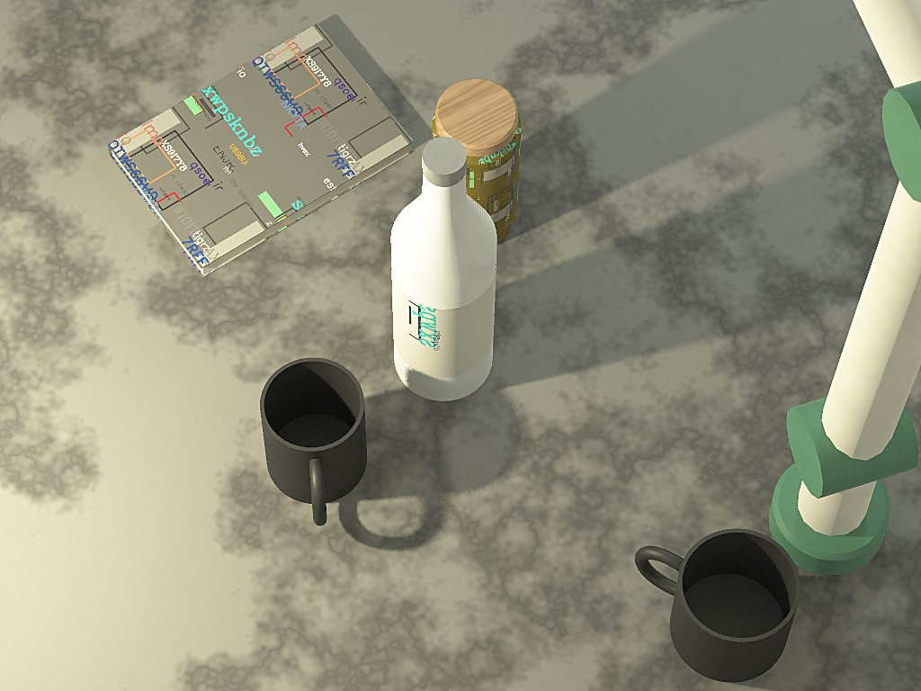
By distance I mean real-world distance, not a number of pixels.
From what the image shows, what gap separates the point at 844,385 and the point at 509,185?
0.385m

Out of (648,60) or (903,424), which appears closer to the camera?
(903,424)

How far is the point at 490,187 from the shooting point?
7.138 ft

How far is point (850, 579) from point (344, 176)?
0.509 meters

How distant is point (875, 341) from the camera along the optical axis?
6.003 ft

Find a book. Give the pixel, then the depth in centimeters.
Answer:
(260, 149), 228.2 centimeters

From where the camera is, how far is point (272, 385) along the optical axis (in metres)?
2.107

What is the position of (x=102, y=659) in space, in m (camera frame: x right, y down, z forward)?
(-0.262, 0.230, 2.101)

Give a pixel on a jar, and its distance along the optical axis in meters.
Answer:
[486,144], 2.127 meters

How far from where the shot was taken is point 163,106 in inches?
91.30

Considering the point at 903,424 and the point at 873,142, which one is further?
the point at 873,142

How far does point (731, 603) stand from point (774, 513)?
74 millimetres

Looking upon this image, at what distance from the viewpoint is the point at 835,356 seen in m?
2.220

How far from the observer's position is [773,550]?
6.777ft

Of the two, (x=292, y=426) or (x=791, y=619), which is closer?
(x=791, y=619)

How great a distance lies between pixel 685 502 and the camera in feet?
7.094

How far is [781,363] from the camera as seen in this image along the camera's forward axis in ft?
7.273

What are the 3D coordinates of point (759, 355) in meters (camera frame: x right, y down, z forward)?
(0.231, 0.008, 2.220)

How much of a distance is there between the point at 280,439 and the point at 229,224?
24.1 centimetres
